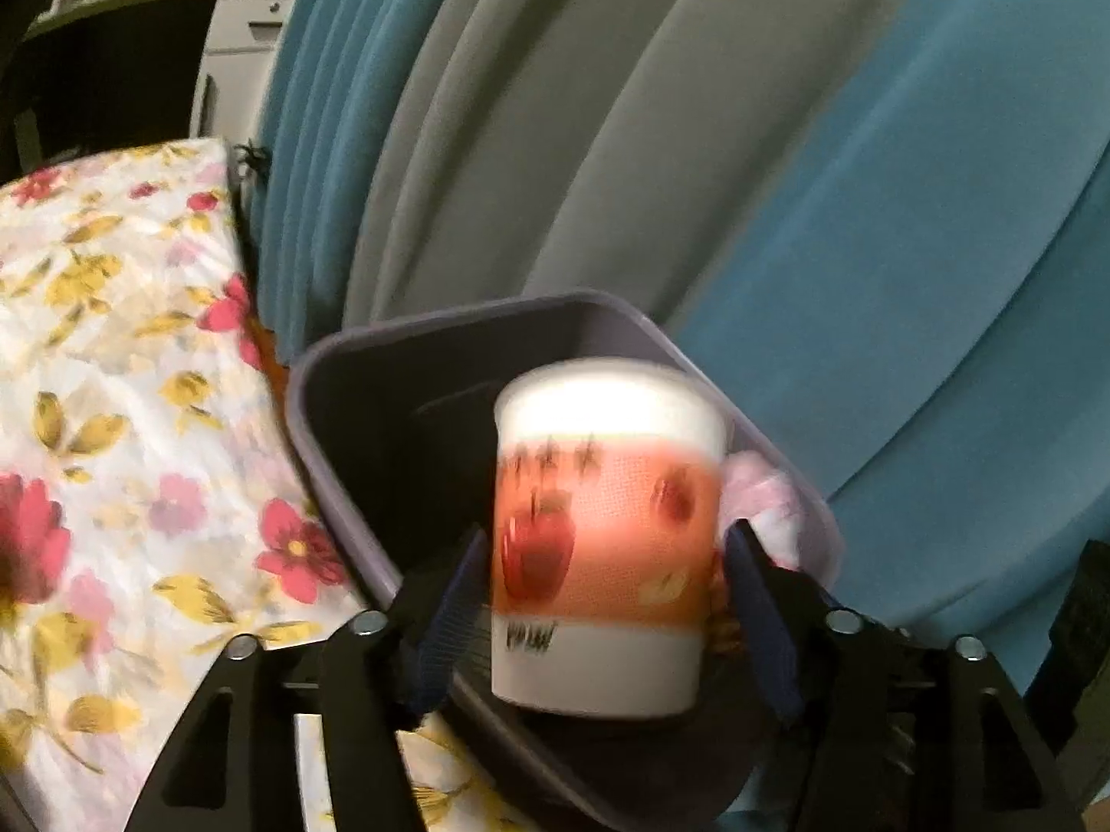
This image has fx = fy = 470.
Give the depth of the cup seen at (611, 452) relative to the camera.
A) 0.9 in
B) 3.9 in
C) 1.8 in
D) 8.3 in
B
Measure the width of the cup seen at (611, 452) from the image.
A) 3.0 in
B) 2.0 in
B
